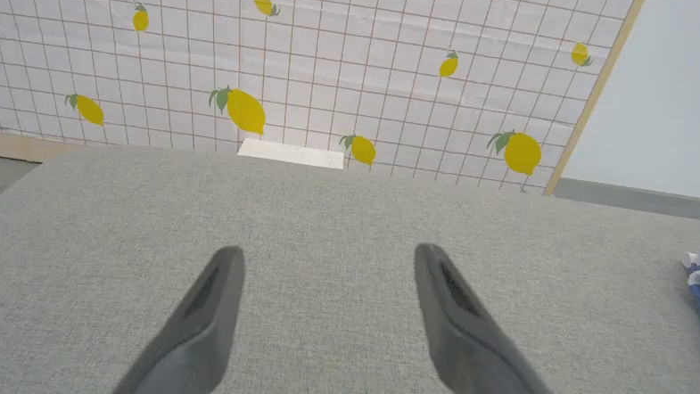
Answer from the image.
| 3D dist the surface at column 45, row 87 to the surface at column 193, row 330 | 102.5 cm. |
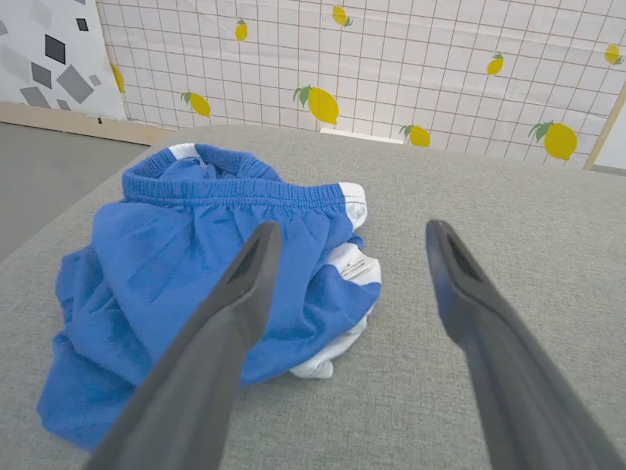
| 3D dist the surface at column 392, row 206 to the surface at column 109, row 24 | 95.5 cm. |
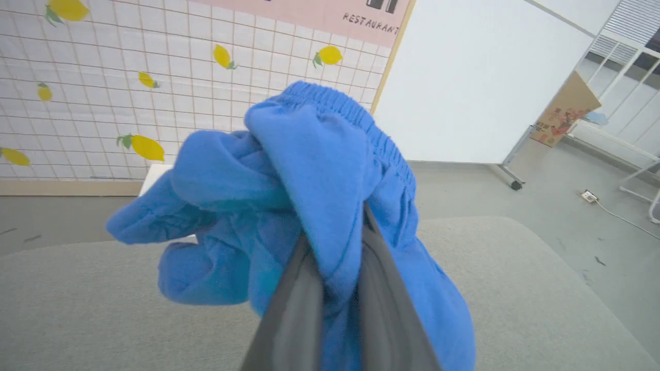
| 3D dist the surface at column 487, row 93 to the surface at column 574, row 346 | 109.6 cm. |
